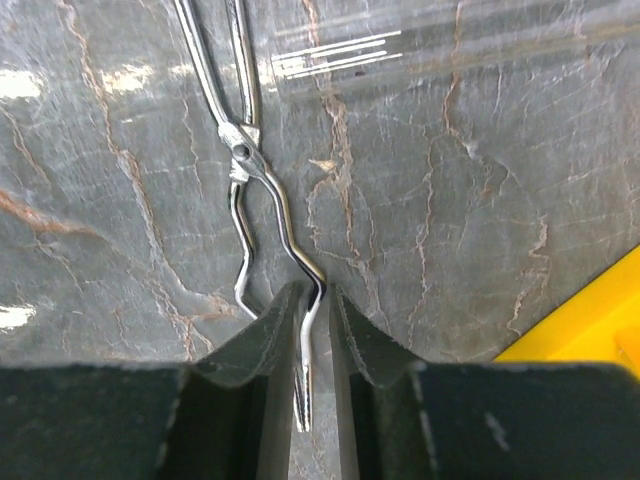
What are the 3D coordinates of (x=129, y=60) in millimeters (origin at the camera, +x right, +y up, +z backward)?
(-56, 53, -114)

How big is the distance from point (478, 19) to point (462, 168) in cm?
4.2

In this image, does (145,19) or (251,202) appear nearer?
(145,19)

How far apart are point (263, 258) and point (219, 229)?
0.019 m

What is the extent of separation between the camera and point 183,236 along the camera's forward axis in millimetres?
143

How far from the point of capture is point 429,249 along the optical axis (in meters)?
0.140

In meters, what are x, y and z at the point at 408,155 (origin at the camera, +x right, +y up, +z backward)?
(0.029, 0.027, -0.124)

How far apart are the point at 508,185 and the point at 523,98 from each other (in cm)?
2.7

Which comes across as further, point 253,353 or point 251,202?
point 251,202

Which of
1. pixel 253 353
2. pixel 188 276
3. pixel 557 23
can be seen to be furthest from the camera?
pixel 188 276

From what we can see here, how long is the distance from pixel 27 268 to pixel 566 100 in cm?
20.0

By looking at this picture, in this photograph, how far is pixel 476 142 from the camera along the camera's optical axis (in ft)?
0.394

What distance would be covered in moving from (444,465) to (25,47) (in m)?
0.148

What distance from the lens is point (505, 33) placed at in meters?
0.105

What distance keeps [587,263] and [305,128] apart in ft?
0.363

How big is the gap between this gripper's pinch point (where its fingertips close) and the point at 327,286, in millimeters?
7

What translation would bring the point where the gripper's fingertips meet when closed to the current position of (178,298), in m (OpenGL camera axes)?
(-0.055, -0.003, -0.009)

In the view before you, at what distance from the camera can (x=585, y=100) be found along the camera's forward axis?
0.112 meters

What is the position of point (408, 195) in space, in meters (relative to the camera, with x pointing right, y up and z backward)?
(0.030, 0.015, -0.130)

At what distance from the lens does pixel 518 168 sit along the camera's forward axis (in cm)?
12.3

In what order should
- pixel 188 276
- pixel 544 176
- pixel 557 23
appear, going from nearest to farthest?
pixel 557 23
pixel 544 176
pixel 188 276

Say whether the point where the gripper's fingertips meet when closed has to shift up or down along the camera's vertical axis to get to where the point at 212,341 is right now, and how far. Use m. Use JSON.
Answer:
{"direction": "down", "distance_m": 0.023}

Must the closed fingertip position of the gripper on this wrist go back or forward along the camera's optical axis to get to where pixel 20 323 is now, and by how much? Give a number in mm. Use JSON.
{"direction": "forward", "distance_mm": 21}

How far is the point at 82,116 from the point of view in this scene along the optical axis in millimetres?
123

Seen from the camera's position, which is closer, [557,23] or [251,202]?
[557,23]

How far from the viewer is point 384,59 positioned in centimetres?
11.0

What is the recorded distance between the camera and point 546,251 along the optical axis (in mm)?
138
